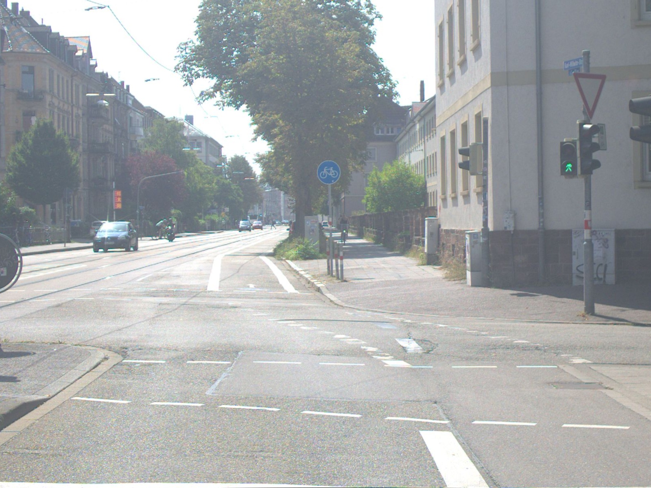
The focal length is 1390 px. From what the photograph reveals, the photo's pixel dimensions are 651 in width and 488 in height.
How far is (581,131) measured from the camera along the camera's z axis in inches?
1040

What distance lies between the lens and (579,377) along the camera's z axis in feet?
45.8

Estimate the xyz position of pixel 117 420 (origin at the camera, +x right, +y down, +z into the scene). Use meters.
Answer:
(-1.59, 1.34, 10.67)

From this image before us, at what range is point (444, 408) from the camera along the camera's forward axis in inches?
466

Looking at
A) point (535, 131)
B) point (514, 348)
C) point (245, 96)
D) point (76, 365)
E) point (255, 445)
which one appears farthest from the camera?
point (245, 96)

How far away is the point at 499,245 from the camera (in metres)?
27.0

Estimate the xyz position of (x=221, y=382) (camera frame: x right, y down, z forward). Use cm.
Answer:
(-99, 130, 1319)

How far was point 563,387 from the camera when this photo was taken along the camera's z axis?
13.3 m

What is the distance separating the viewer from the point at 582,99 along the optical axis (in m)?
26.4

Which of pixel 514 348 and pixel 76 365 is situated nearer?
pixel 76 365

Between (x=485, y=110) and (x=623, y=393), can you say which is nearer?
(x=623, y=393)

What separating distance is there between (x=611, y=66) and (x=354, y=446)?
18.0 meters

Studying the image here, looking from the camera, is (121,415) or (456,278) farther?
(456,278)

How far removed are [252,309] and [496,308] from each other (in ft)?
13.7

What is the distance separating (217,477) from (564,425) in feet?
11.1

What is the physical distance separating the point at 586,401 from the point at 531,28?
15.6 meters

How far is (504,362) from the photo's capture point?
1546 centimetres

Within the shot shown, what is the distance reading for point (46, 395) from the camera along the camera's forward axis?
11.9m

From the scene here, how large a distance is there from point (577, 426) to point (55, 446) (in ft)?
13.0

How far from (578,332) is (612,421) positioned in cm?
790

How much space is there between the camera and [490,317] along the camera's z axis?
22450 mm

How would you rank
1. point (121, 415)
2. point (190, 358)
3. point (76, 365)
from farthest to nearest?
point (190, 358) > point (76, 365) > point (121, 415)

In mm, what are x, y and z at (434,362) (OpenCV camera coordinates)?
(1209, 1303, 15418)
